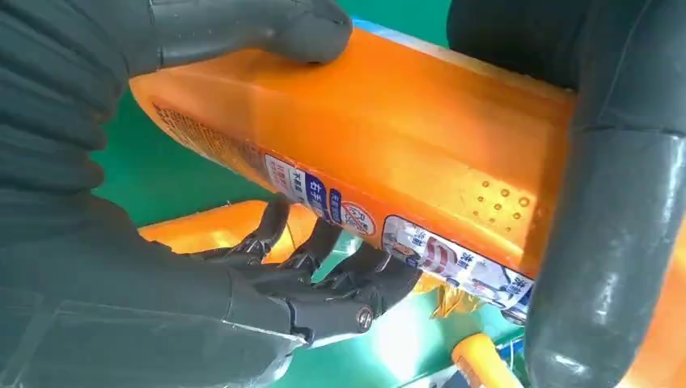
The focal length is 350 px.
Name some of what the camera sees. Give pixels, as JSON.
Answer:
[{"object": "bottle", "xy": [388, 145]}]

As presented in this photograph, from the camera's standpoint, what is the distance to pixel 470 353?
74.5 centimetres

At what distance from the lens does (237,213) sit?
35.5cm

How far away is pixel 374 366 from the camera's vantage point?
0.63 metres
